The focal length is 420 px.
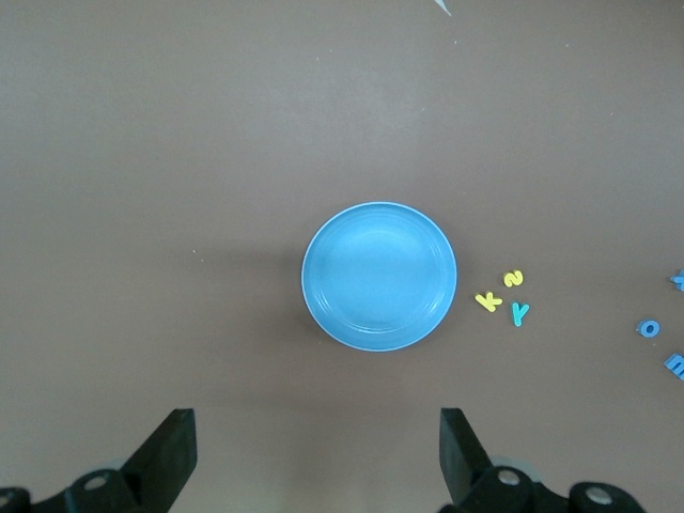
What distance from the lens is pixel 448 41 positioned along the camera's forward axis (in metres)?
0.496

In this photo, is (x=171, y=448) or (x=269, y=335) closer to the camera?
(x=171, y=448)

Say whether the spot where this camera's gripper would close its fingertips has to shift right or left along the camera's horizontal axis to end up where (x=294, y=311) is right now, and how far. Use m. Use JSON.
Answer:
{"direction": "left", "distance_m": 0.059}

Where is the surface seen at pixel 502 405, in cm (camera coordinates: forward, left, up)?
(59.4, -22.7, -20.8)

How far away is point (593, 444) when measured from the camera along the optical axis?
23.95 inches

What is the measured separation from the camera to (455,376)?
1.917ft

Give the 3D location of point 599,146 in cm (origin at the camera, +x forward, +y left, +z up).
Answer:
(52.1, -32.2, 14.5)

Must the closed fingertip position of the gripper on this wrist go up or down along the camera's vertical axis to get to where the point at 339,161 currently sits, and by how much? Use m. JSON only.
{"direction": "up", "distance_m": 0.188}

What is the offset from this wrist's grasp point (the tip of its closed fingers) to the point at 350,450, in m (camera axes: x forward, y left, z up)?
(0.443, -0.017, -0.217)

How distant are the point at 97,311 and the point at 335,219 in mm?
350

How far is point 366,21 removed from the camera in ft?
1.610

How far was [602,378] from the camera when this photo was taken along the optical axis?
1.926 feet

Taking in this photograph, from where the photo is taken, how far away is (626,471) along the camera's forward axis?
0.619 m

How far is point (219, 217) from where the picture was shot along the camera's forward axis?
1.761ft

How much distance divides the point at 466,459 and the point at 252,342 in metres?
0.488

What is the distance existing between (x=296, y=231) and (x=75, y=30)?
35.4cm

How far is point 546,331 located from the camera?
22.51 inches

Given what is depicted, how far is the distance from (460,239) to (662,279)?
11.21 inches

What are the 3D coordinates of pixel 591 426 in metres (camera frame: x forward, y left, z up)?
(0.602, -0.361, -0.243)

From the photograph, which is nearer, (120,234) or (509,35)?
(509,35)

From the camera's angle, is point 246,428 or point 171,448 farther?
point 246,428

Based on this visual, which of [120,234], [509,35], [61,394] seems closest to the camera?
[509,35]

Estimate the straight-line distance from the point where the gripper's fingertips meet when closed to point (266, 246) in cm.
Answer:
40.1

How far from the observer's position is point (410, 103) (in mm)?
510

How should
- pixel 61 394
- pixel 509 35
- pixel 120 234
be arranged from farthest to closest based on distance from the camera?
pixel 61 394 → pixel 120 234 → pixel 509 35

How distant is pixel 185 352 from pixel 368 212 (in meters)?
0.318

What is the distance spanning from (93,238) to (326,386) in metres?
0.371
